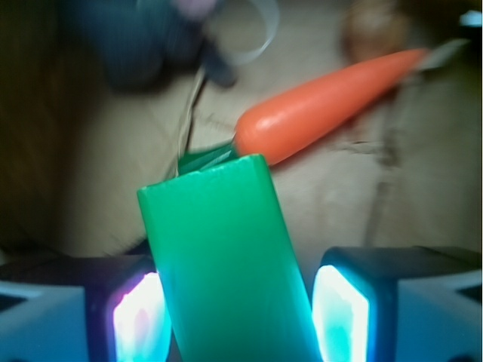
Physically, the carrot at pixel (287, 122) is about 0.10 meters in length.
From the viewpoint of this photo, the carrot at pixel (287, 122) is 0.11 meters away.
